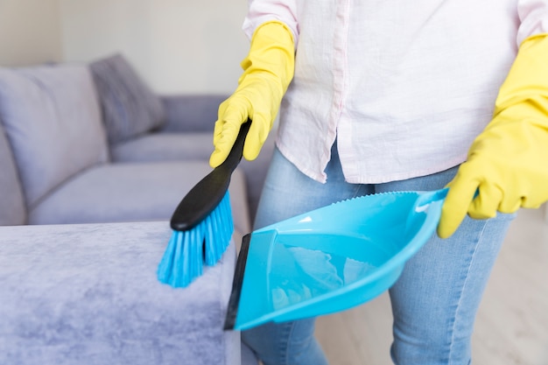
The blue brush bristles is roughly 5.8 cm across.
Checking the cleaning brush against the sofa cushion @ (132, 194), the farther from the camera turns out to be the sofa cushion.
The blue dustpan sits 104.9 cm from the camera.
